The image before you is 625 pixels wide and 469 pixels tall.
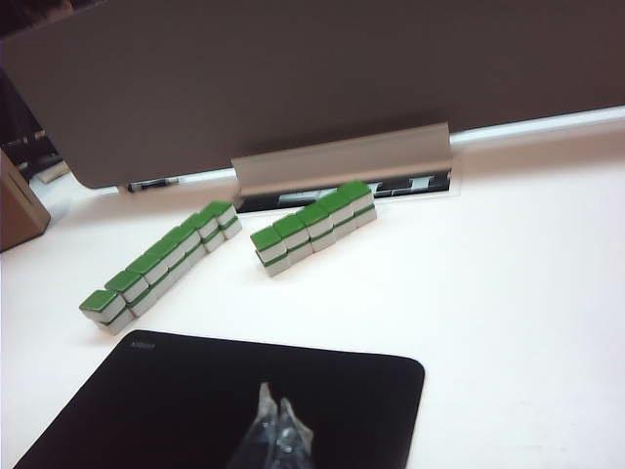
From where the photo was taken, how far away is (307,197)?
70.4cm

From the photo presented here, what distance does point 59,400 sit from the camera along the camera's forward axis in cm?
48.6

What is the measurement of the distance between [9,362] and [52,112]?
1.647 feet

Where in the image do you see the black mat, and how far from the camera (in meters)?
[196,392], 0.431 meters

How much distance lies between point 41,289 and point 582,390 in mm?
747

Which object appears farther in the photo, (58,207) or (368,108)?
(58,207)

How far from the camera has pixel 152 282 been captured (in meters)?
0.58

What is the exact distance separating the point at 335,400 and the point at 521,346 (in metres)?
0.16

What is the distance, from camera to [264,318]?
495 millimetres

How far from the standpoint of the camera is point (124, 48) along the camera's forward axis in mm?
724

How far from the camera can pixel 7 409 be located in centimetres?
49.8

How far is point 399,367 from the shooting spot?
15.14 inches

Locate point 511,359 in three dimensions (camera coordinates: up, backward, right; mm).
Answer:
(-102, -363, 157)

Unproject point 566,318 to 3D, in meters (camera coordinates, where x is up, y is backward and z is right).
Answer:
(-0.072, -0.379, 0.211)

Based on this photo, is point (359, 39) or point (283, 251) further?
point (359, 39)

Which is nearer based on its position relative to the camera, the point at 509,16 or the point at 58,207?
the point at 509,16

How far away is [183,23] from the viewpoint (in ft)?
2.20

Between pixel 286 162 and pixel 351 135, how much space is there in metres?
0.12
